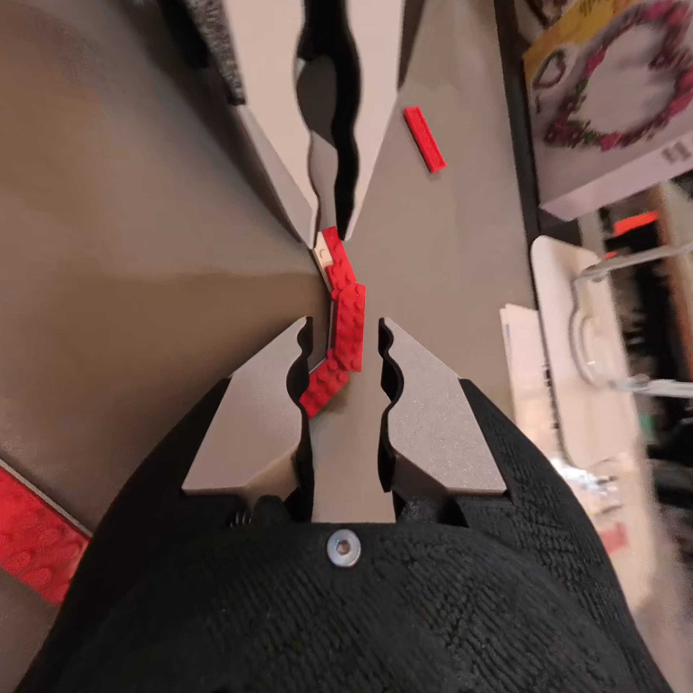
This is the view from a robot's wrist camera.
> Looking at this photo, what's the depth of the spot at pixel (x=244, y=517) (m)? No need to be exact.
About 0.07 m.
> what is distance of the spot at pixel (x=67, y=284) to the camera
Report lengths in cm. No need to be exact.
11 cm or so.
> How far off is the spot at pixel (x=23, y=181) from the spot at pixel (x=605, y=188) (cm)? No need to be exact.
I get 41 cm.
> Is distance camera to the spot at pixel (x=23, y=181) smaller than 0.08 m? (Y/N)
N
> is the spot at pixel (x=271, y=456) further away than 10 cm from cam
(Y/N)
N
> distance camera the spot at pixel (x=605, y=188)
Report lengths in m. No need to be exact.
Its depth is about 0.28 m.
